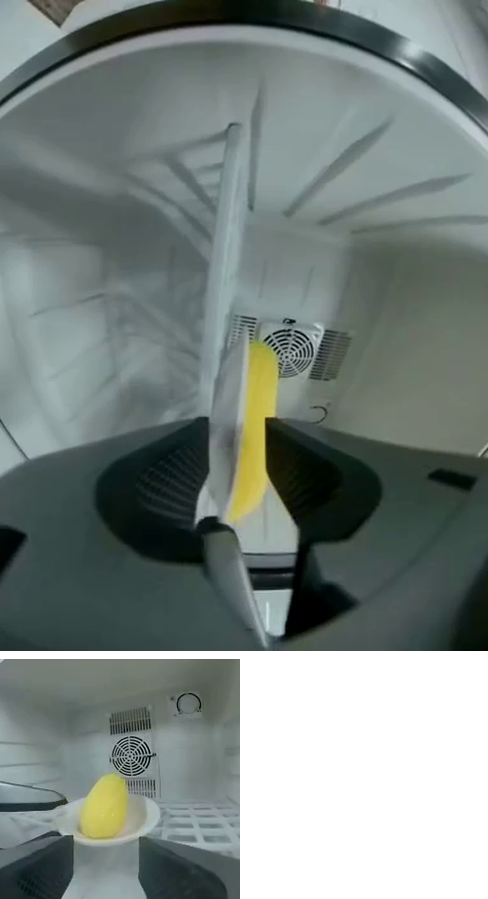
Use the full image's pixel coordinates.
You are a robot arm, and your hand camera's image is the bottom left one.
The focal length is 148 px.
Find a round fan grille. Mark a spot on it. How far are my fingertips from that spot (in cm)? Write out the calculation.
Where the fingertips would meet: at (97, 832), depth: about 10.7 cm
Round fan grille: at (132, 753), depth: about 29.5 cm
Ahead = object depth - fingertip depth = 29.5 - 10.7 = 18.8 cm
Right of the fingertips: about 6.0 cm
Down from the fingertips: about -7.3 cm
Straight-line distance = sqrt(ahead^2 + right^2 + down^2) = sqrt(18.8^2 + 6.0^2 + (-7.3)^2) = 21.0 cm
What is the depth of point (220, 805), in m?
0.19
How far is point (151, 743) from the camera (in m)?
0.28
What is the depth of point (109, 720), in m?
0.32
